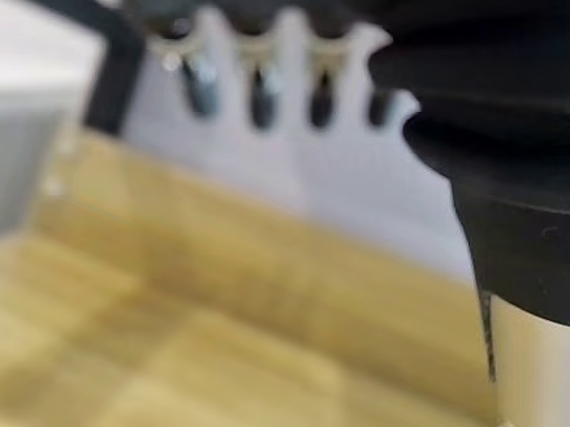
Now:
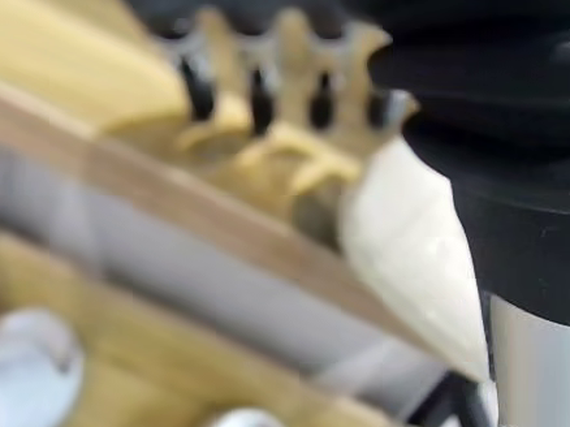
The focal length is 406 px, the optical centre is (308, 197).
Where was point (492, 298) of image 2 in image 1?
on the gripper
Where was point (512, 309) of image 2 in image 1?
on the gripper
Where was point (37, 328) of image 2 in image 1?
out of view
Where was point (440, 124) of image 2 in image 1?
on the gripper
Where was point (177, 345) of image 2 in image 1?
out of view
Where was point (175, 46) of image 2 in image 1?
on the gripper
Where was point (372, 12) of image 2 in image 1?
on the gripper
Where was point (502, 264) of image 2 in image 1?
on the gripper
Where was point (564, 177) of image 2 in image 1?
on the gripper
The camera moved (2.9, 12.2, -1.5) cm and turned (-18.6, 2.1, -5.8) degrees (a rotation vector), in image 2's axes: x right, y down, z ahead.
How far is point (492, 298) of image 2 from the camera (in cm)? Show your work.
Same point in image 1: it moves with the camera, so can't triangulate
Depth ~ 9.4 cm
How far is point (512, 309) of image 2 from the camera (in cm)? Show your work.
Same point in image 1: it moves with the camera, so can't triangulate
Depth ~ 9.1 cm
